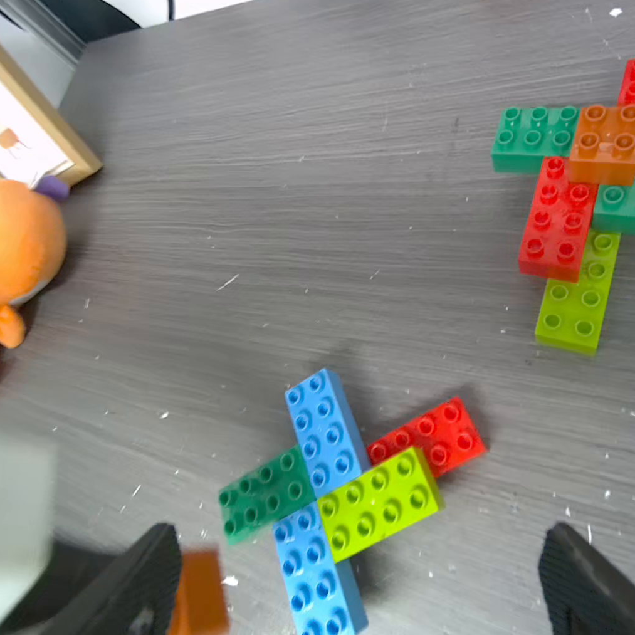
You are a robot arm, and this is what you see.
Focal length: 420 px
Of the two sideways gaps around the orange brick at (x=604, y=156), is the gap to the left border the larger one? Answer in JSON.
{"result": "yes"}

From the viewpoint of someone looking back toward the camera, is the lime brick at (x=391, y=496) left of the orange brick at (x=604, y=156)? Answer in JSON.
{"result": "no"}

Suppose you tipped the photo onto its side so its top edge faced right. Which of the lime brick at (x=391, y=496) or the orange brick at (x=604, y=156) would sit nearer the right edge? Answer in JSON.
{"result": "the orange brick"}

